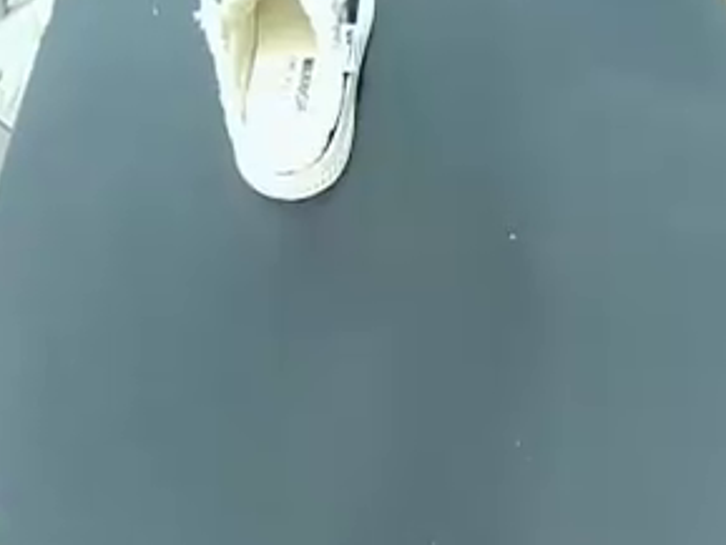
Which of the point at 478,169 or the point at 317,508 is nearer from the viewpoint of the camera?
the point at 317,508

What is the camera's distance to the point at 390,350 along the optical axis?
0.330 m

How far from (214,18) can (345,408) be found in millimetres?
262

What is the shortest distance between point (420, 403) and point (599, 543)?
0.516ft

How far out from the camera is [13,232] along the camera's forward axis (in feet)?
1.199

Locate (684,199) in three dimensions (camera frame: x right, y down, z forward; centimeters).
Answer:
(24.7, -6.9, 35.6)

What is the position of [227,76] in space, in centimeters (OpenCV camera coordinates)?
(-8.6, -13.1, 32.1)

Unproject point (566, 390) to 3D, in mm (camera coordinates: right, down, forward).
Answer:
(133, 73, 320)

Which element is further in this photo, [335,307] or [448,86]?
[448,86]

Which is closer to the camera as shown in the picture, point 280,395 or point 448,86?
point 280,395

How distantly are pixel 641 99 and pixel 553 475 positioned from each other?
12.15 inches

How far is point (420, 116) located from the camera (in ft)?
1.227

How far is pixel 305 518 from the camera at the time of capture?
30.3 centimetres

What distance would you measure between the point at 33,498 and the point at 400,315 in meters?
0.299

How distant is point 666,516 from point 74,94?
1.889 feet

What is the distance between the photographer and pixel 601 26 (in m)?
0.401

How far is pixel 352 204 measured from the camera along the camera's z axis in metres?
0.357

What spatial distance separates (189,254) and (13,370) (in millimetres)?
167

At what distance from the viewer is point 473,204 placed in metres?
0.355

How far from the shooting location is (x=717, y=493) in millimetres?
297

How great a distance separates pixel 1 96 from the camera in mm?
1350
